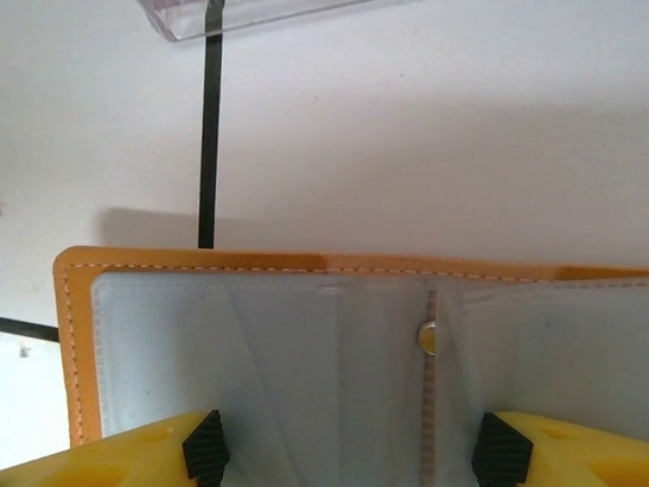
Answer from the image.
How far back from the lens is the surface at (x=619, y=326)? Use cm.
The depth is 7.9 centimetres.
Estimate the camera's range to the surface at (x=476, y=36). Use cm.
Roughly 8.4 centimetres from the viewpoint.
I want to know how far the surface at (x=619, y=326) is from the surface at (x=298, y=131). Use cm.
It's about 7.0 centimetres.
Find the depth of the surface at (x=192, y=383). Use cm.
Maybe 9.7 centimetres.
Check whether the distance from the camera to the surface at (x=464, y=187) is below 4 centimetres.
no
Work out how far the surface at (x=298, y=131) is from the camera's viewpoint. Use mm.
Estimated at 96 millimetres.
